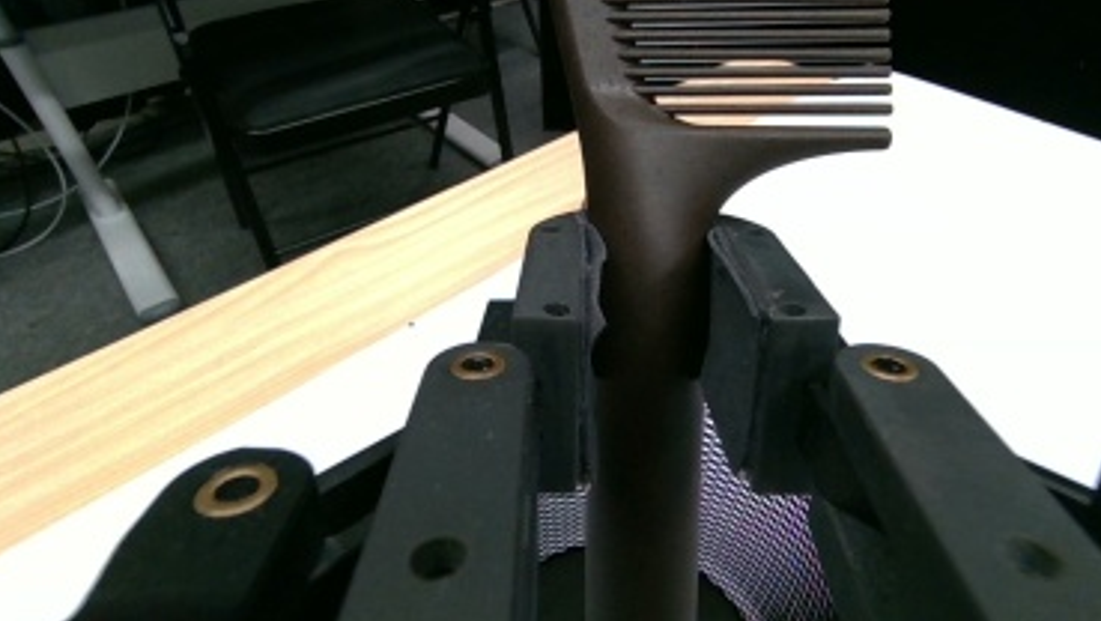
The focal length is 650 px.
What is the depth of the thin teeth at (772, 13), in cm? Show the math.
Real size ≈ 4.3 cm
Edge pixels: (610, 13), (887, 13)
Size in pixels = 887 − 610 = 277 px
Depth = focal length × real size / size in pixels = 650 × 4.3 / 277 = 10.1 cm
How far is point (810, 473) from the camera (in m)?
0.08
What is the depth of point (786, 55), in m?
0.10
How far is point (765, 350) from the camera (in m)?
0.08
